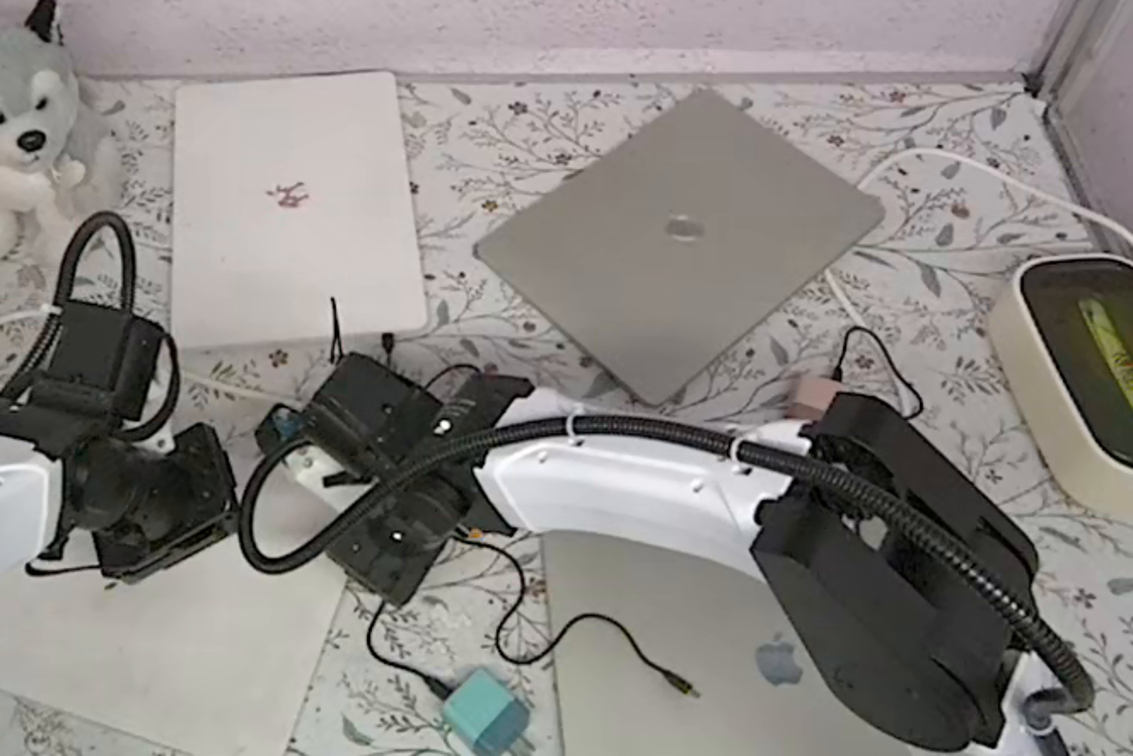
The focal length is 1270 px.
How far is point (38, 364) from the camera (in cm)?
74.0
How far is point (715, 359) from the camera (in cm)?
103.1
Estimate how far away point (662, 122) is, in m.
1.208
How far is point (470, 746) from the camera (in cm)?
83.2
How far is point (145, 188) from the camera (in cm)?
115.2
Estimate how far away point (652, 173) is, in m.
1.170
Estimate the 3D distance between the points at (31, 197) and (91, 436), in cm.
42.3
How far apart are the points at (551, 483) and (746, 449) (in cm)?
11.5
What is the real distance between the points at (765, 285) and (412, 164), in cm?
33.0
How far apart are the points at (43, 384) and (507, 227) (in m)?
0.505
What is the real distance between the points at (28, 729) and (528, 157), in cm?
63.5
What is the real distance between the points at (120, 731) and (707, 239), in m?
0.614
